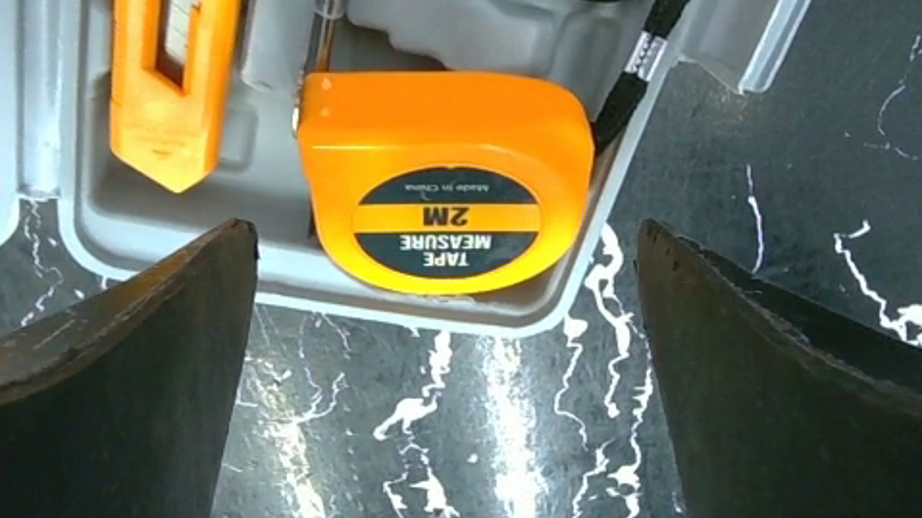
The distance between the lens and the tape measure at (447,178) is 15.4cm.
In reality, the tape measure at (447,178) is 5.6cm wide.
